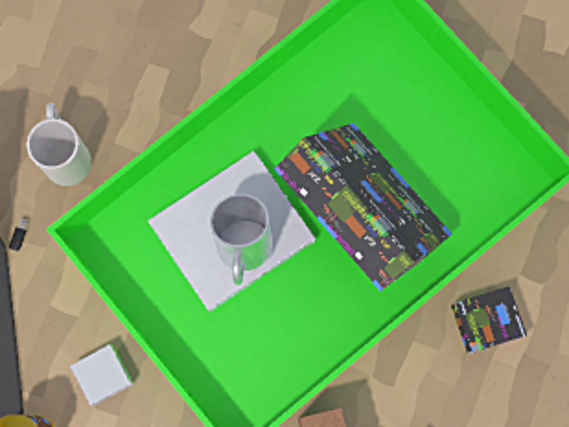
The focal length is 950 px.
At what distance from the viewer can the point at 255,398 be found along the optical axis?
4.221 feet

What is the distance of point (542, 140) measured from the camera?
130.3 centimetres

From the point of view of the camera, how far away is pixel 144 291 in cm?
131.7

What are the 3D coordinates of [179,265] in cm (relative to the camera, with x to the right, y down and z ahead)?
(-14.5, 7.3, 130.2)

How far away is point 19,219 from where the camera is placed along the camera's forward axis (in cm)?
133.1

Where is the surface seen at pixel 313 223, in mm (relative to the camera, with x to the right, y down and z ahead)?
(41, 15, 1340)

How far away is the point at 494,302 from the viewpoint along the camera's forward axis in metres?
1.29

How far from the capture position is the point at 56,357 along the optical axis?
1299 millimetres

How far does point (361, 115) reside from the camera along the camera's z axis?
4.513ft

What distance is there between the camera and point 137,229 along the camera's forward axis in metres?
1.34

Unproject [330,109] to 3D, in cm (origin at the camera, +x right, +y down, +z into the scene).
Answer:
(6.6, -14.9, 137.7)

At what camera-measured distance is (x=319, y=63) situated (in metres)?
1.39
